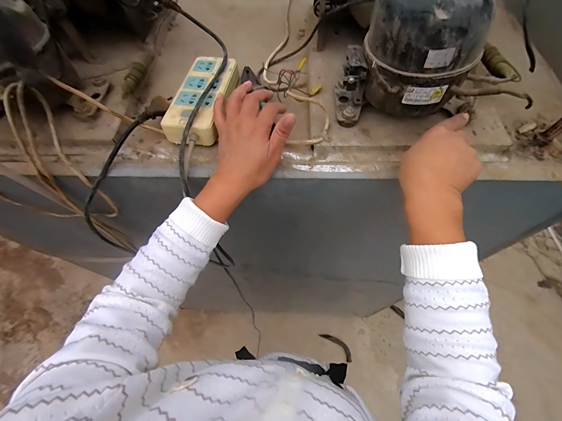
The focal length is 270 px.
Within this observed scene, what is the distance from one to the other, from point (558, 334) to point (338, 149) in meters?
2.17

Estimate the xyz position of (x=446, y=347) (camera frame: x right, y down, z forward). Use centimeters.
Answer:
(16.9, 14.1, 27.2)

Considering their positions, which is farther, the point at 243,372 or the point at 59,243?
the point at 59,243

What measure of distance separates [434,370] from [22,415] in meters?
0.35

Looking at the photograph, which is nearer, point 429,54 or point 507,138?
point 429,54

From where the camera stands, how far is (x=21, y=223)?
56.9 cm

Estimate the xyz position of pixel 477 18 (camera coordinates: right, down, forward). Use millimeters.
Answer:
(202, -198, 273)

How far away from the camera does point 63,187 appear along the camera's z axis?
42.4 centimetres

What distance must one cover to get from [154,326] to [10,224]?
50.6cm

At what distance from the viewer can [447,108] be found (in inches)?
15.59

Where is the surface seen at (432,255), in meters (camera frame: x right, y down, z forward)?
(0.162, 0.048, 0.284)

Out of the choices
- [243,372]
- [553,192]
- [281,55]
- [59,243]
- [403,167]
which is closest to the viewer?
[243,372]

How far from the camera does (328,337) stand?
1616 millimetres

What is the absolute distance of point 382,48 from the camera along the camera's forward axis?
313mm

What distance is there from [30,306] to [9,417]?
7.803ft

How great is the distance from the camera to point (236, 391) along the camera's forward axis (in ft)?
0.84

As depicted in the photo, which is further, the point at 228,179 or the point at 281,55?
the point at 281,55

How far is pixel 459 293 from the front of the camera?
0.906ft

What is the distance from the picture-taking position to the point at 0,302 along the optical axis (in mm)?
1812

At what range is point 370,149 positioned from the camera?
392 millimetres

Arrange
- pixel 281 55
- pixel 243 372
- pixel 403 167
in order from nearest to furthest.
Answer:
pixel 243 372 < pixel 403 167 < pixel 281 55

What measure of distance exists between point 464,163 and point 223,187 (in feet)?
0.94

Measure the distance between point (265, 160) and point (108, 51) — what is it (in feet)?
1.38
